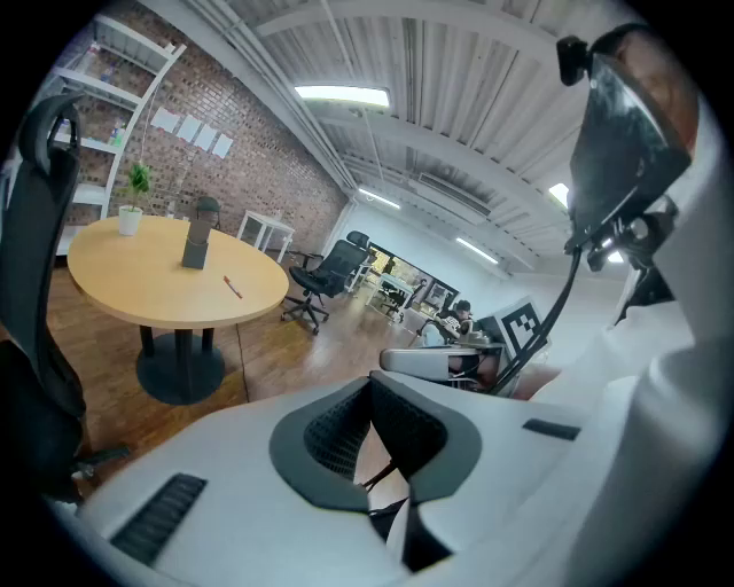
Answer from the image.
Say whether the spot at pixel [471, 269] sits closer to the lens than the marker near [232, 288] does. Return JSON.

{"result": false}

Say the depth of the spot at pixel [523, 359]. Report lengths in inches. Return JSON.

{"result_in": 5.2}

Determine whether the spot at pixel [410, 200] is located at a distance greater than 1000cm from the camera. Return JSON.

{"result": false}

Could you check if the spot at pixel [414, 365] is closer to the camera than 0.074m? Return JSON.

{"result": false}

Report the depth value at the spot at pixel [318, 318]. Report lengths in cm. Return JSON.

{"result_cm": 213.7}

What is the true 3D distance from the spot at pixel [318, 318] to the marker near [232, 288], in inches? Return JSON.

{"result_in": 65.9}

